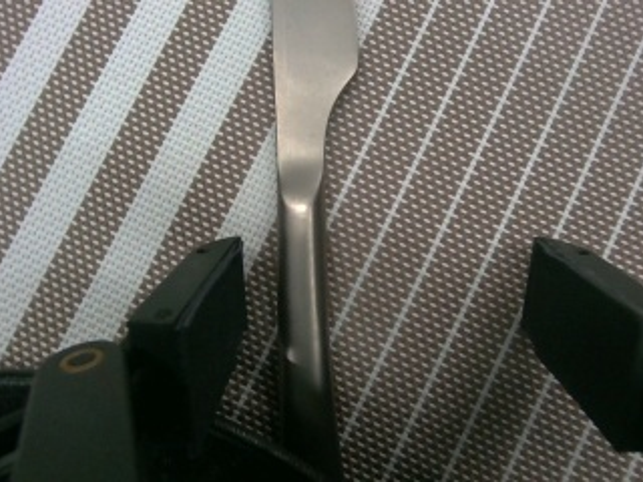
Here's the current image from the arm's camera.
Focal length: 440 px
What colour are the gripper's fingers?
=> Black
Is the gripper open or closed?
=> Open
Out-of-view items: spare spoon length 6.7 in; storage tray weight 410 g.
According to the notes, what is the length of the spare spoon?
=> The spare spoon is 6.7 in long.
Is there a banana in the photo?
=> No, there isn't.
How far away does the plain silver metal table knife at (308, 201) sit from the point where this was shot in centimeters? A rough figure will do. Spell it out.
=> ten centimetres
